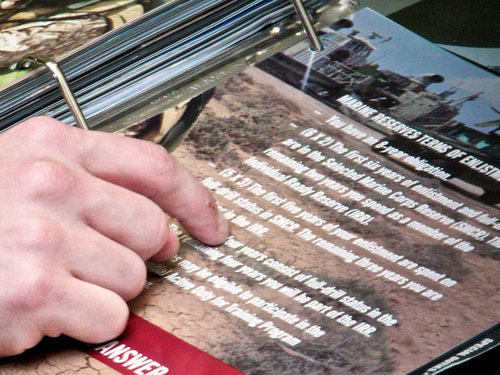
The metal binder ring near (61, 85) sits 17 inches from the camera.
